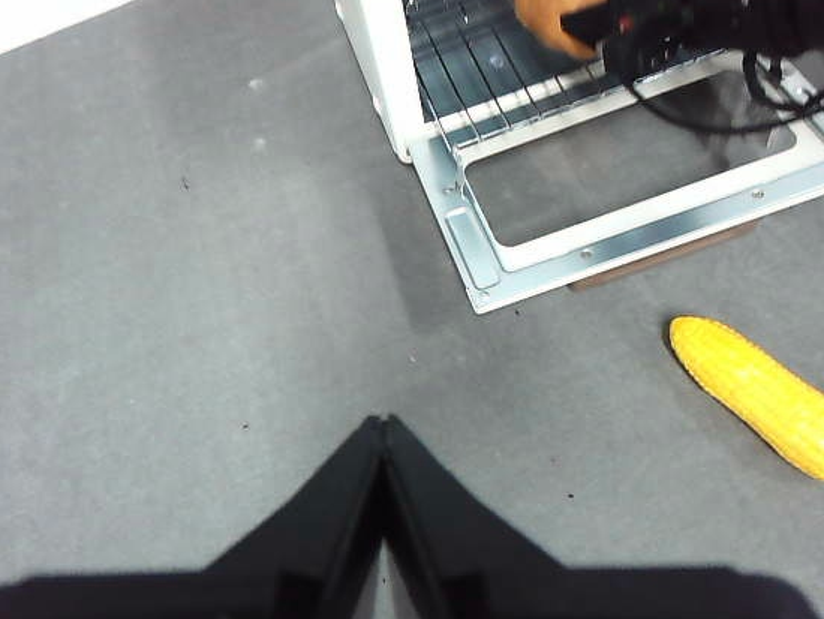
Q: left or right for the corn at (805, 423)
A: The corn at (805, 423)? right.
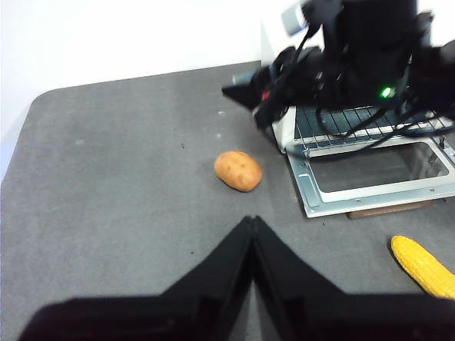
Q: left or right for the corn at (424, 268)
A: The corn at (424, 268)? right.
